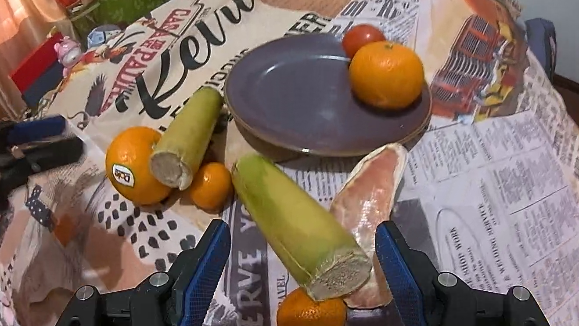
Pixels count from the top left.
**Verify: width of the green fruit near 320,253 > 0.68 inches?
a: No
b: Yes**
b

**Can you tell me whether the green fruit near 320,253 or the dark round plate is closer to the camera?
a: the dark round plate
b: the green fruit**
b

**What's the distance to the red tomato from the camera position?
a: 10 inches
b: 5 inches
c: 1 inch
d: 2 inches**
a

